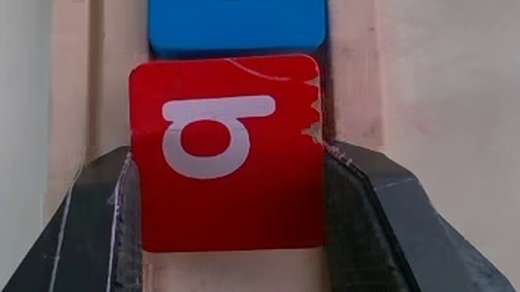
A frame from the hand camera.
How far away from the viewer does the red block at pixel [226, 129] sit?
Depth: 9.3 centimeters.
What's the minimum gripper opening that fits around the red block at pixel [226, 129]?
Around 3.0 centimeters, I'd say.
